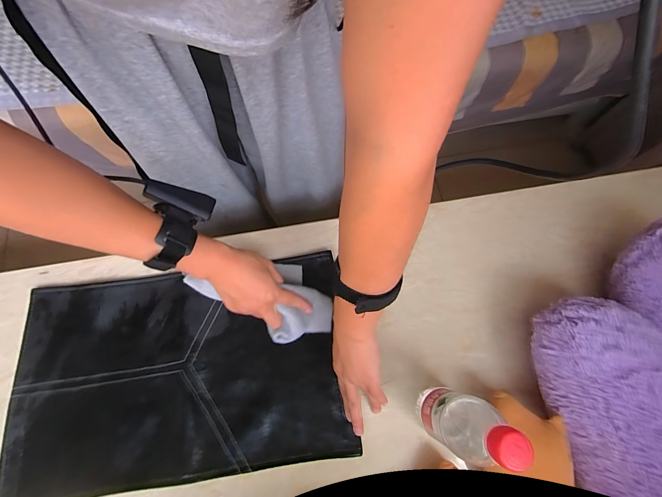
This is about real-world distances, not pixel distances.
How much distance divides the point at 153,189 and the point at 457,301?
41.9cm

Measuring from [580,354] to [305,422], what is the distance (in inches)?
13.25

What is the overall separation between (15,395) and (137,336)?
15.8 centimetres

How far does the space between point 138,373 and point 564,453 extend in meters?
0.522

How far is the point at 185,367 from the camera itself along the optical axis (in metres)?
0.418

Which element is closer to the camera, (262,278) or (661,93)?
(262,278)

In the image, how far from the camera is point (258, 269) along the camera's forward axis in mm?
381

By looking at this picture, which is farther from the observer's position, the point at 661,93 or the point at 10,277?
the point at 661,93

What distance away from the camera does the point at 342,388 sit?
1.293ft

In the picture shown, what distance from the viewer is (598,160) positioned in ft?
3.578

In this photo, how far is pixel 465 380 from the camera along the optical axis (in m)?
0.426

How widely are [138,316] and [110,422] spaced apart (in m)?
0.137

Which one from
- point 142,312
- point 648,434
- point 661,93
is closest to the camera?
point 648,434

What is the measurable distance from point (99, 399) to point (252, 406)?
205mm

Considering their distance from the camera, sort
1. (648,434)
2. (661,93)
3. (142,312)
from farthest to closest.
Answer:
(661,93), (142,312), (648,434)

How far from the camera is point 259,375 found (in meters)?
0.420

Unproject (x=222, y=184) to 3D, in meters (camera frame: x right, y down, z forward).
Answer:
(-0.198, -0.116, 0.568)

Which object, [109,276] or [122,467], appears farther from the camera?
[109,276]

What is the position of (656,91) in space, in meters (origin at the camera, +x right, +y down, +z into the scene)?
(0.974, -0.471, 0.930)

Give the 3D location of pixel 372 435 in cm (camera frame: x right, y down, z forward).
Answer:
(5.3, 24.1, 40.0)

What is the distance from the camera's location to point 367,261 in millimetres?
222

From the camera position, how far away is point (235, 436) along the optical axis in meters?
0.399

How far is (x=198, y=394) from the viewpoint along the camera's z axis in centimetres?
41.2
